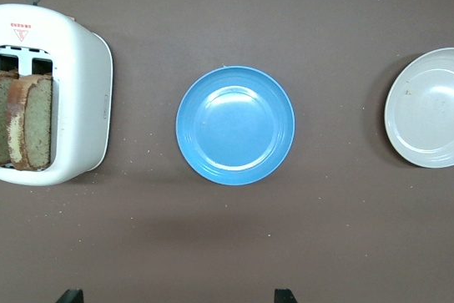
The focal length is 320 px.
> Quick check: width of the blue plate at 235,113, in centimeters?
Approximately 19.6 centimeters
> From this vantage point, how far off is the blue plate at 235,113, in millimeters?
Approximately 553 millimeters
